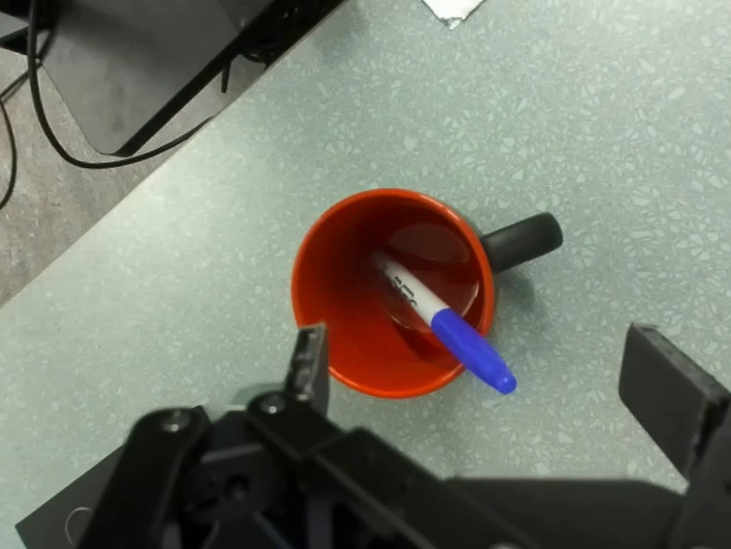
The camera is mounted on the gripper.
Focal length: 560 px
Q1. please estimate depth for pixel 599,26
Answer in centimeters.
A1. Roughly 27.5cm.

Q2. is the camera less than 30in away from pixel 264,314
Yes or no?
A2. Yes.

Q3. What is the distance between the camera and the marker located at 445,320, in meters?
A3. Roughly 0.223m.

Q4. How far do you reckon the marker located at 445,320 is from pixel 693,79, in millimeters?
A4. Roughly 170mm.

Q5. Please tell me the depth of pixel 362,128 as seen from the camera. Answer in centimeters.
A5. Roughly 31.9cm.

